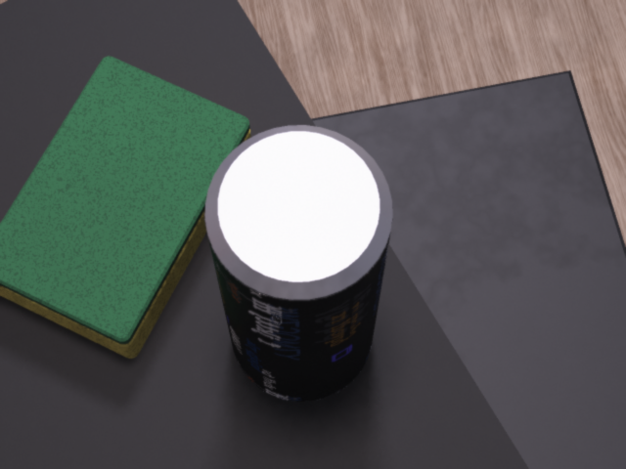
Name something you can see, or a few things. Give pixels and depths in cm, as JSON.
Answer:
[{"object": "can", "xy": [299, 257], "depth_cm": 34.8}]

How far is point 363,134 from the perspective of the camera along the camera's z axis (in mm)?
508

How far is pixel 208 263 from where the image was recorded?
0.49m

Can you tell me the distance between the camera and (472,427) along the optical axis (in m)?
0.47

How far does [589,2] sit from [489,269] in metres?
0.98

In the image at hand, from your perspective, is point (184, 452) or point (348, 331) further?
point (184, 452)

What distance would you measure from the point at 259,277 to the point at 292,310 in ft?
0.05

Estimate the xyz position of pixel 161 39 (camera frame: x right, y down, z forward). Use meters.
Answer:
(-0.062, -0.081, 0.523)

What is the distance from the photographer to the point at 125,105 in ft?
1.58

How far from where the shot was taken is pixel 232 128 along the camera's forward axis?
18.88 inches

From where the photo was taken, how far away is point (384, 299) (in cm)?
48.4

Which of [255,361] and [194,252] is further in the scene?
[194,252]

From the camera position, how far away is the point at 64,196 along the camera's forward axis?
1.541 feet

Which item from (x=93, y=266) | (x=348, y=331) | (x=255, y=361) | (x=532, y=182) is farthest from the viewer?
(x=532, y=182)

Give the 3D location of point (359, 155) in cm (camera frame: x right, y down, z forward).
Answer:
(1.3, -2.2, 35.9)

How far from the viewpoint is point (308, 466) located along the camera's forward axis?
0.46 m

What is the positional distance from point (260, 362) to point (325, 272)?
0.09 meters
